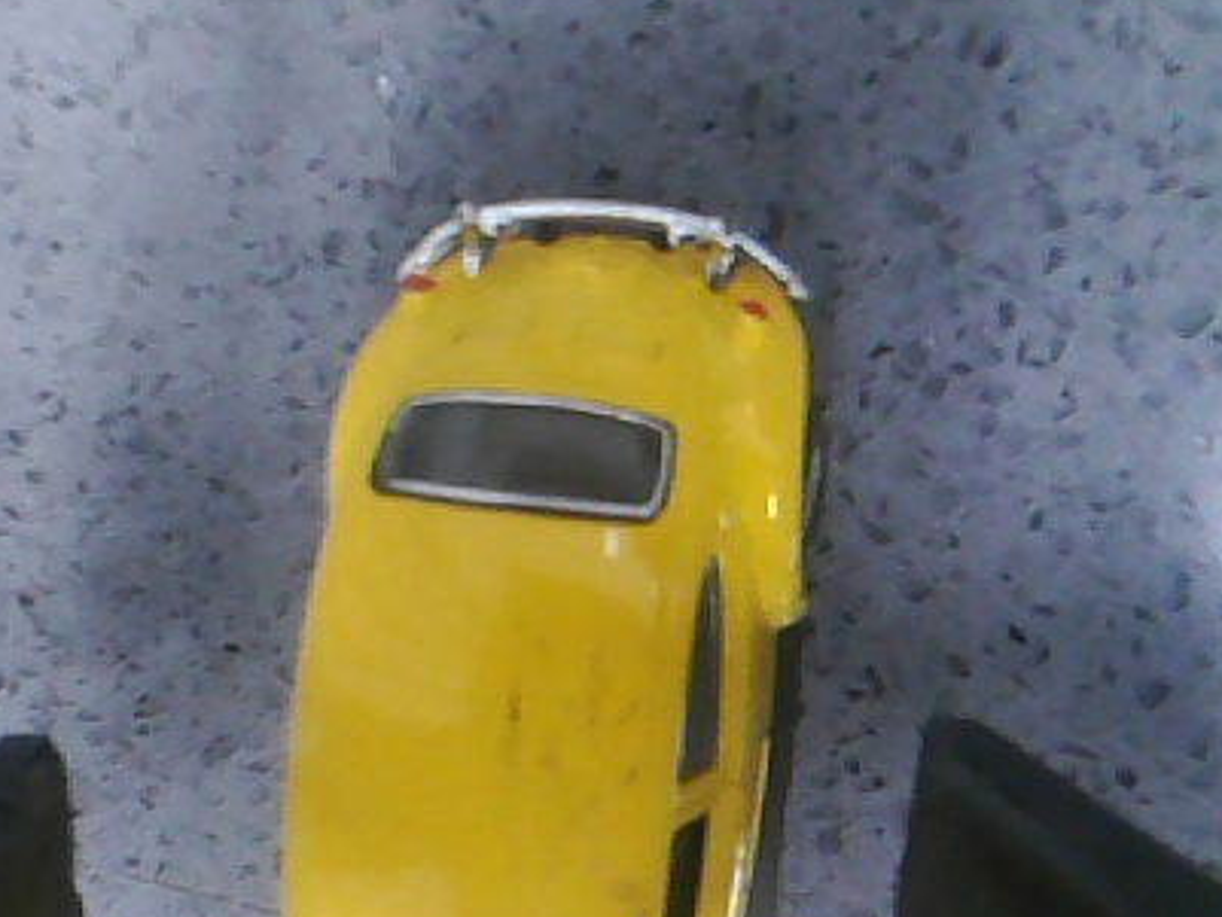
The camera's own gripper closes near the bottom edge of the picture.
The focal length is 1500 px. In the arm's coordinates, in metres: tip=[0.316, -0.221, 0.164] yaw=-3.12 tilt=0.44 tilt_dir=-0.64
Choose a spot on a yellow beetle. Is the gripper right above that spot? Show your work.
Yellow beetle: pixel (556, 595)
Spot straight below the gripper: (495, 881)
Error right in the picture: about 0.003 m
Error up in the picture: about 0.023 m
Picture right, in the arm's axes = (cos(yaw), sin(yaw)) = (cos(-3.12), sin(-3.12)) = (-1.000, -0.022)
Picture up, in the arm's axes = (-sin(yaw), cos(yaw)) = (0.022, -1.000)
Move = error right * picture right + error up * picture up = 0.003 * (-1.000, -0.022) + 0.023 * (0.022, -1.000) = (-0.002, -0.023) m
Goal = tip + move = (0.316, -0.221) + (-0.002, -0.023) = (0.314, -0.244) m
Distance to move = sqrt((-0.002)^2 + (-0.023)^2) = 0.023 m
Lined up (within 0.02 m)? 0.023 >= 0.02, so no
